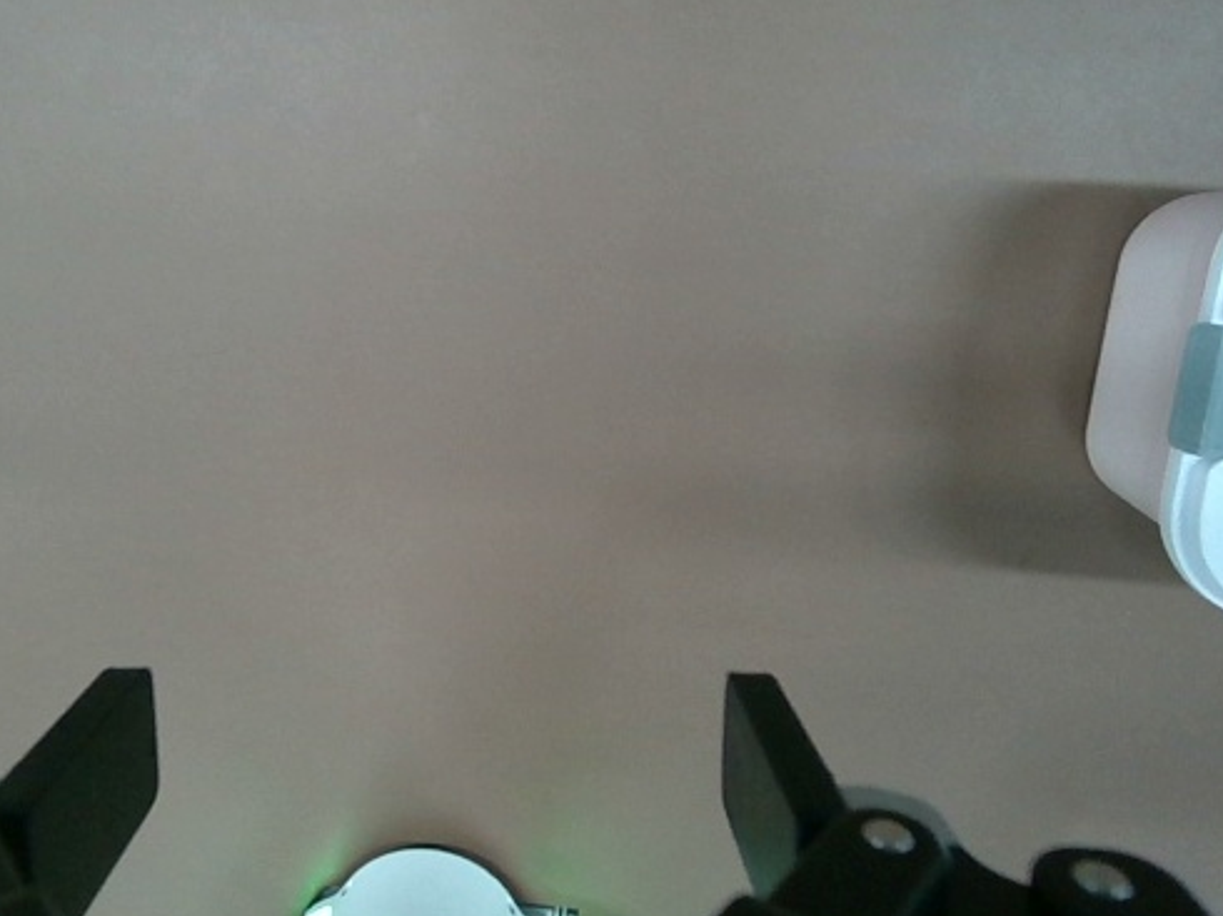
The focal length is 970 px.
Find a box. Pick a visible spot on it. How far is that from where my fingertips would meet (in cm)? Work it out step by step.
Where the fingertips would meet: pixel (438, 725), depth ≈ 16.4 cm
Box: pixel (1204, 403), depth ≈ 46.7 cm
Forward = object depth - fingertip depth = 46.7 - 16.4 = 30.3 cm
Right of the fingertips ≈ 35.4 cm
Down from the fingertips ≈ -4.1 cm
Total distance = sqrt(forward^2 + right^2 + down^2) = sqrt(30.3^2 + 35.4^2 + (-4.1)^2) = 46.8 cm
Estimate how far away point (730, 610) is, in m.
0.665
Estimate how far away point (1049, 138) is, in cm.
59.8
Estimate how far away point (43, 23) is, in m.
0.626
